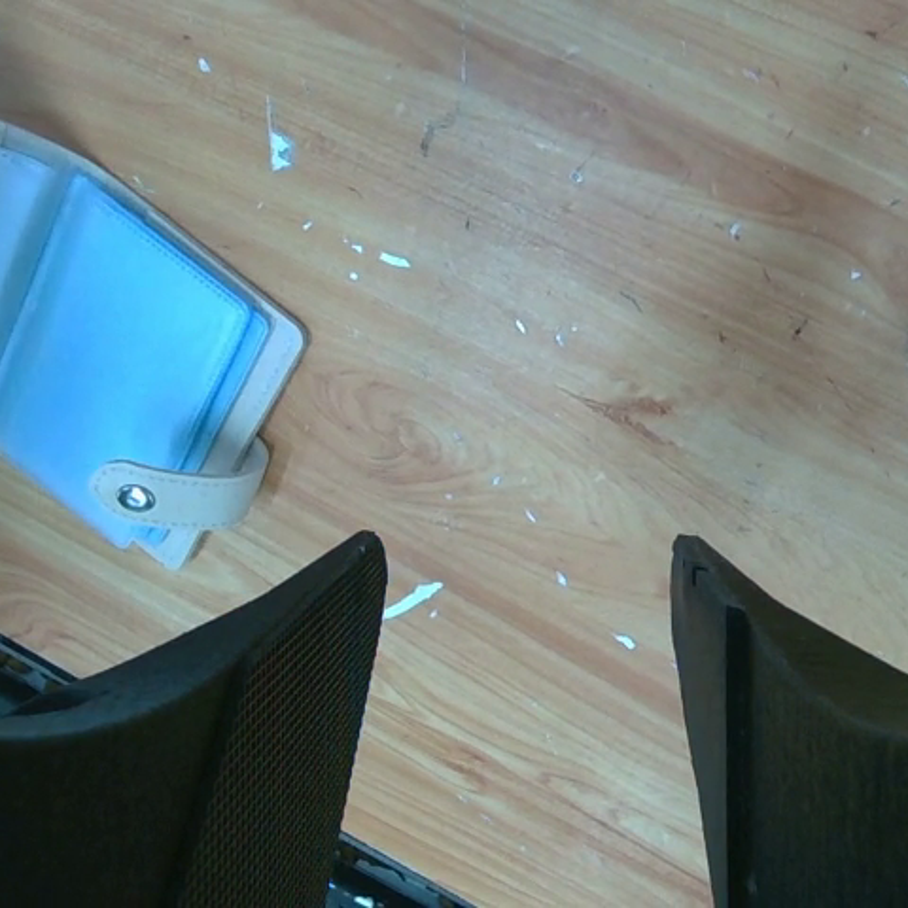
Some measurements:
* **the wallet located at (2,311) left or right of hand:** Left.
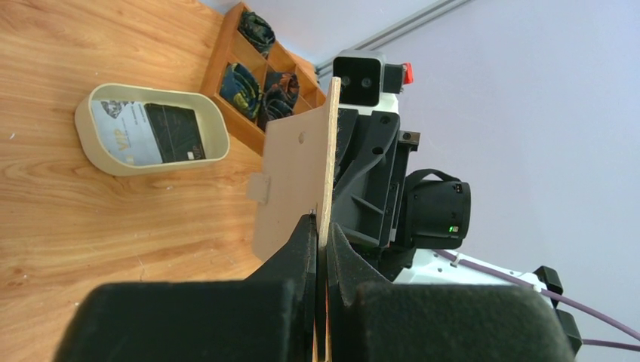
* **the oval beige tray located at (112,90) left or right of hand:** Left.
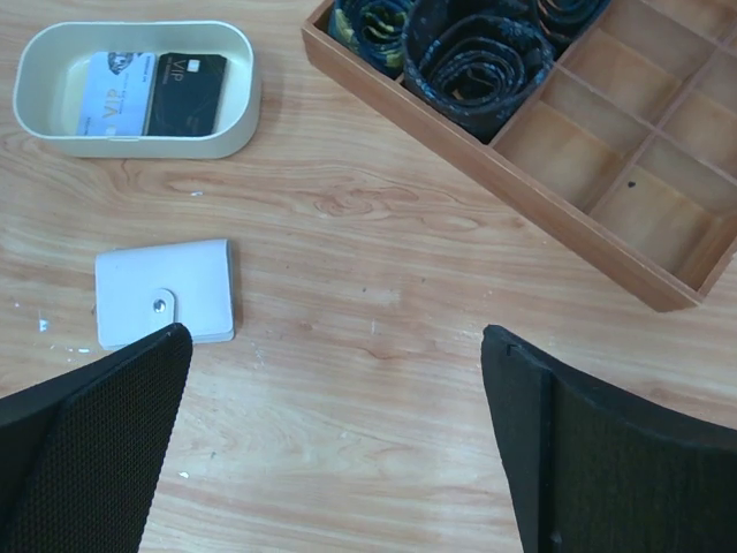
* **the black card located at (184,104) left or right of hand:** Left.
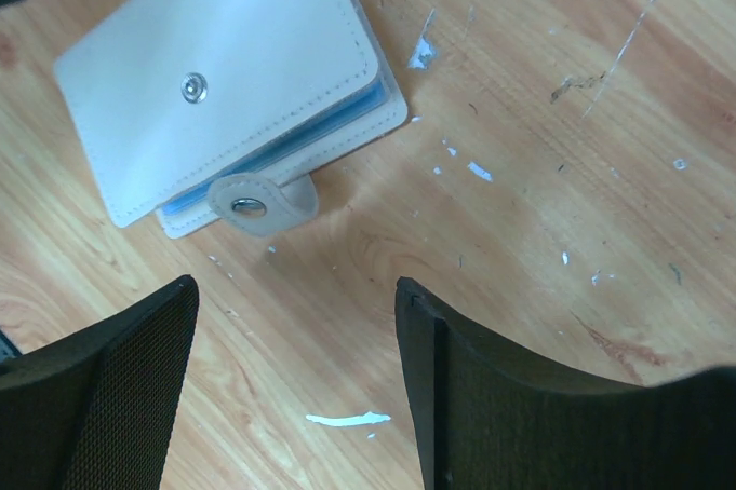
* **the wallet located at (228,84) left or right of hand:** Left.
